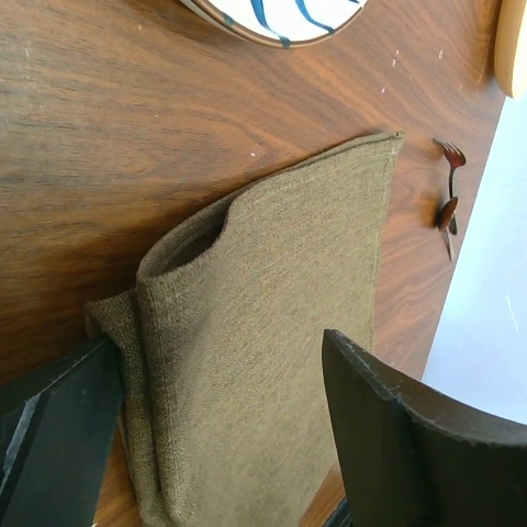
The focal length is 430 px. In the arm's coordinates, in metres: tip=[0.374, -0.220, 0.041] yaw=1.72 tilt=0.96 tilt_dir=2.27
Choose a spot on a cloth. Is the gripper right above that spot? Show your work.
Cloth: at (216, 329)
Going straight down, the gripper lands at: (199, 326)
Error right in the picture ≈ 0.022 m
Error up in the picture ≈ -0.015 m
Picture right, in the arm's axes = (cos(yaw), sin(yaw)) = (cos(1.72), sin(1.72)) = (-0.149, 0.989)
Picture up, in the arm's axes = (-sin(yaw), cos(yaw)) = (-0.989, -0.149)
Move = error right × picture right + error up × picture up = 0.022 × (-0.149, 0.989) + (-0.015) × (-0.989, -0.149) = (0.012, 0.024) m
Target = tip + move = (0.374, -0.220) + (0.012, 0.024) = (0.386, -0.196) m
Length of the move = √(0.012² + 0.024²) = 0.027 m
Lined up (within 0.02 m)? 0.027 ≥ 0.02, so no
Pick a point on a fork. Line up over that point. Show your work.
Fork: at (453, 154)
Going straight down, the gripper lands at: (199, 326)
Error right in the picture ≈ 0.361 m
Error up in the picture ≈ 0.023 m
Picture right, in the arm's axes = (cos(yaw), sin(yaw)) = (cos(1.72), sin(1.72)) = (-0.149, 0.989)
Picture up, in the arm's axes = (-sin(yaw), cos(yaw)) = (-0.989, -0.149)
Move = error right × picture right + error up × picture up = 0.361 × (-0.149, 0.989) + 0.023 × (-0.989, -0.149) = (-0.077, 0.354) m
Target = tip + move = (0.374, -0.220) + (-0.077, 0.354) = (0.297, 0.134) m
Length of the move = √((-0.077)² + 0.354²) = 0.362 m
Already lined up (within 0.02 m)? 0.362 ≥ 0.02, so no
